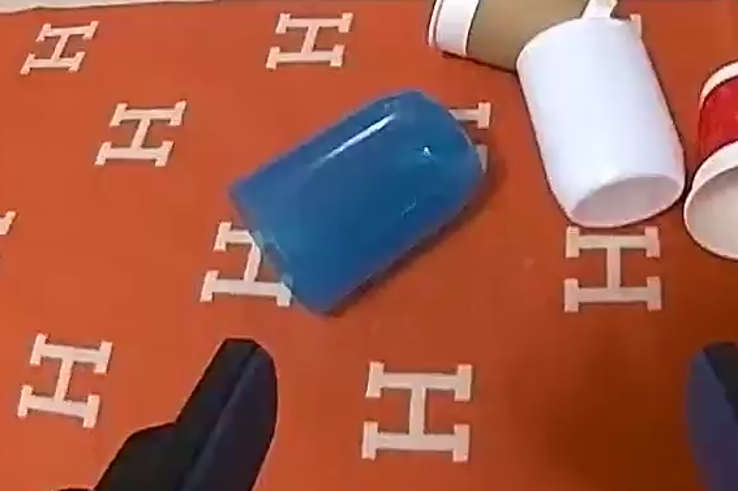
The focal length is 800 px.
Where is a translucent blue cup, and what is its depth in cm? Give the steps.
Location: (391, 172)
Edge pixels: (267, 256), (463, 128)
Span in pixels = √((463 − 267)² + (256 − 128)²) = 234 px
True span ≈ 10.7 cm
Depth = focal length × true span / span in pixels = 800 × 10.7 / 234 = 36.6 cm
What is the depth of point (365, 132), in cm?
36.5
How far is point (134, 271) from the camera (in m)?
0.381
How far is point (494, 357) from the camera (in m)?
0.356
